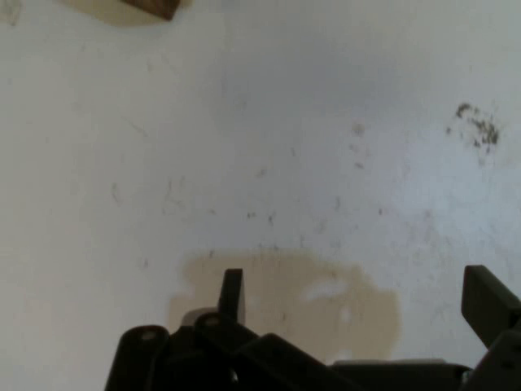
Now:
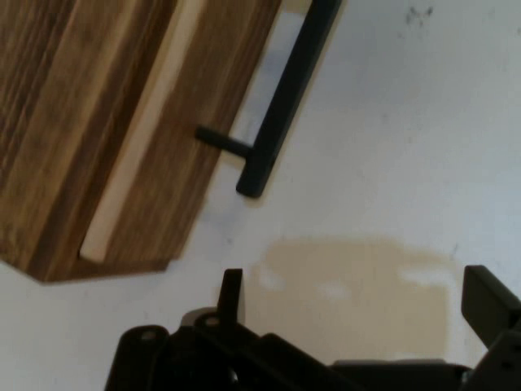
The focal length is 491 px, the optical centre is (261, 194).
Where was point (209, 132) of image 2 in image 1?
out of view
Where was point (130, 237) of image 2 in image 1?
out of view
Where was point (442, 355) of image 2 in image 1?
[449, 84]
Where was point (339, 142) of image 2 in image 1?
out of view
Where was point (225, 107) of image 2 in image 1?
out of view
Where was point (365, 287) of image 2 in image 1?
[378, 26]
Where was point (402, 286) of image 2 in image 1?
[415, 22]
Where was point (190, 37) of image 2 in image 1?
out of view
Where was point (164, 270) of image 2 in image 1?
[170, 19]
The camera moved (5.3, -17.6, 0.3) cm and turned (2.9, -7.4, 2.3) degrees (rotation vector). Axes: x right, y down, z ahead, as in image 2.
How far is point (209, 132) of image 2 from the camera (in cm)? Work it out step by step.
Same point in image 1: out of view, so can't triangulate
Estimated depth ≈ 32.7 cm
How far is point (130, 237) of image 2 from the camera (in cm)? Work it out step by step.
Same point in image 1: out of view, so can't triangulate
Estimated depth ≈ 30.5 cm
